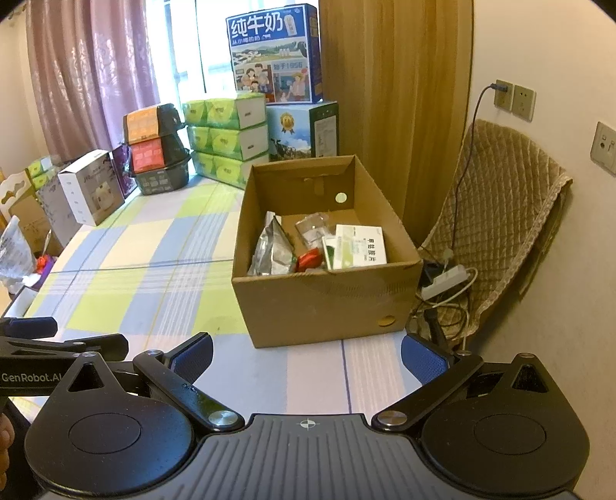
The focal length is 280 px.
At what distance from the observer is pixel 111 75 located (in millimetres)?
1128

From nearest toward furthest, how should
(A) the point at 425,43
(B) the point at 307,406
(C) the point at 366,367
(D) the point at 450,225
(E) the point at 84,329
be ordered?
1. (B) the point at 307,406
2. (C) the point at 366,367
3. (E) the point at 84,329
4. (A) the point at 425,43
5. (D) the point at 450,225

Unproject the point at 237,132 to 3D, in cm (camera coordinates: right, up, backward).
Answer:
(-16.5, 31.8, -62.3)

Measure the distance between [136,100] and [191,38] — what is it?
1.706ft

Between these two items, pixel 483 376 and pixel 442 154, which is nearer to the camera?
pixel 483 376

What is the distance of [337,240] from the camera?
0.418 meters

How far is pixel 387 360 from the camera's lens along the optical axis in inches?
14.03

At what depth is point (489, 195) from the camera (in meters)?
0.675

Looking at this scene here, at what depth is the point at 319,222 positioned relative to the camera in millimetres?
541

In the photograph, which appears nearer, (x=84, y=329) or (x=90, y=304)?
(x=84, y=329)

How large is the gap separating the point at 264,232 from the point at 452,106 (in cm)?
79.3

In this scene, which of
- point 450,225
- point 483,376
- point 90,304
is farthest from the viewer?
point 450,225

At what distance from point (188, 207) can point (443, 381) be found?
0.740 metres

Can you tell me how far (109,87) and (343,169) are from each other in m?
1.642

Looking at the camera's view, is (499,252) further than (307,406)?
Yes

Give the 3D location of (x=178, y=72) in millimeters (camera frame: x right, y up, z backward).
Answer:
(-817, 1233, -1394)

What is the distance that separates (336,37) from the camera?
617 mm

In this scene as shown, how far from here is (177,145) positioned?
71.6cm

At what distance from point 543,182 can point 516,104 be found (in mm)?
269

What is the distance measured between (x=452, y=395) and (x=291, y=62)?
0.753 meters

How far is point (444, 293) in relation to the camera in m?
0.808

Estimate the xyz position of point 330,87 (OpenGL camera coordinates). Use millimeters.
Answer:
(68, 518, -719)

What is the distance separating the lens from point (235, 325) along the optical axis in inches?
16.37
